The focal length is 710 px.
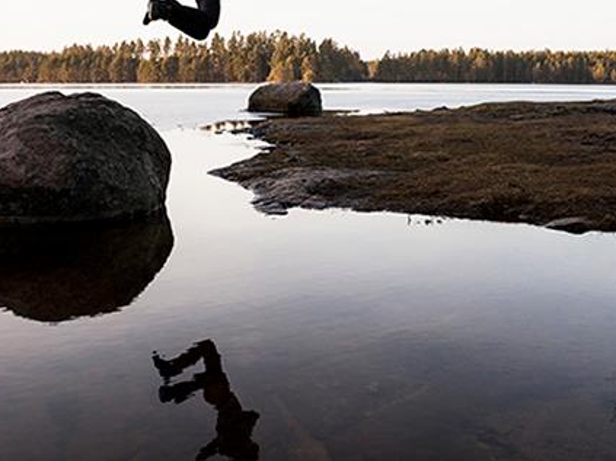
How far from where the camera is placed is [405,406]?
4.71m

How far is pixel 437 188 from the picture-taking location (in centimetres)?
1339

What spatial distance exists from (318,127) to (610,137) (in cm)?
1369

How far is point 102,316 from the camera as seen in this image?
6936 millimetres

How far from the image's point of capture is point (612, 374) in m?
5.09

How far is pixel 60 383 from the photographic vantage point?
5338 millimetres

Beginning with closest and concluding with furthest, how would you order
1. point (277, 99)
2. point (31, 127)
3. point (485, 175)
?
1. point (31, 127)
2. point (485, 175)
3. point (277, 99)

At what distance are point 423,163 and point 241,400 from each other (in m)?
12.8

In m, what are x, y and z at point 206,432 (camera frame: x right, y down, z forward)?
(-0.60, 1.21, 4.48)

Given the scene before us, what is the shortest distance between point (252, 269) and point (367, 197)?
519 cm

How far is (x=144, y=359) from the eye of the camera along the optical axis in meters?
5.73

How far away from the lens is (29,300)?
747cm

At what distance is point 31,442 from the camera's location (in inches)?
175

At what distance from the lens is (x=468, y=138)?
71.2 feet

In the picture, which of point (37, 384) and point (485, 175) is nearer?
point (37, 384)

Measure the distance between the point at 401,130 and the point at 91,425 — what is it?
76.9 feet

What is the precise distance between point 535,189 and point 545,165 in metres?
3.35

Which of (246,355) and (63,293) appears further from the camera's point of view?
(63,293)

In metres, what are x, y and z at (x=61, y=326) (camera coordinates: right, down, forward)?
(-2.15, 0.83, 6.64)

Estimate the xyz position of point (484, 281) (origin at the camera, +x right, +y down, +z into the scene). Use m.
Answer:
(1.92, 0.55, 7.64)

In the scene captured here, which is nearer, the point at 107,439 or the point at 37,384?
the point at 107,439

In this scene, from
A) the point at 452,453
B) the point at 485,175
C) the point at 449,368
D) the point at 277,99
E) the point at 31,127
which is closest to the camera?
the point at 452,453

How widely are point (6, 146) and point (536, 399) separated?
30.3 ft
